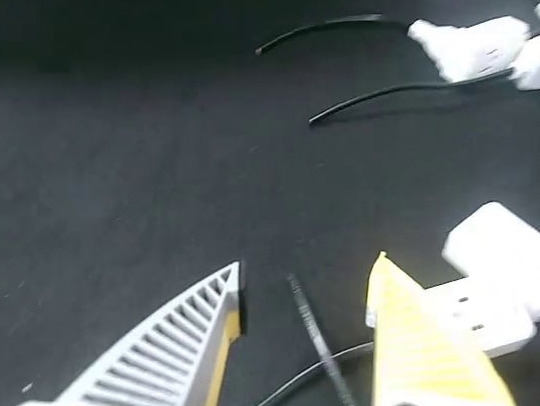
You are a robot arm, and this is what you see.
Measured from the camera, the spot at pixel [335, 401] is 19 cm away.
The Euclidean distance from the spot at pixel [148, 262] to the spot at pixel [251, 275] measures 5 cm.
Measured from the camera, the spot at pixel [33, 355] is 20 cm away.
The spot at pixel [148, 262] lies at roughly 23 cm from the camera.
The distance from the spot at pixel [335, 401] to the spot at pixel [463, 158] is 15 cm.
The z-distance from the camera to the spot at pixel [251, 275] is 22 cm.
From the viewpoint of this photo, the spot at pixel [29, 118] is 29 cm away.
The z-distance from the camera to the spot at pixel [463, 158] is 25 cm.
